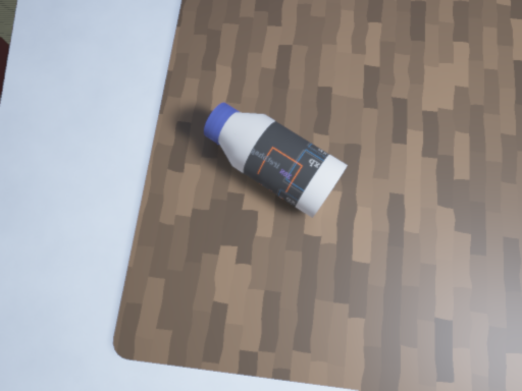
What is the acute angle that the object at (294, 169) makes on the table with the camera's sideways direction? 34°
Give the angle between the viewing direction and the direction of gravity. 14°
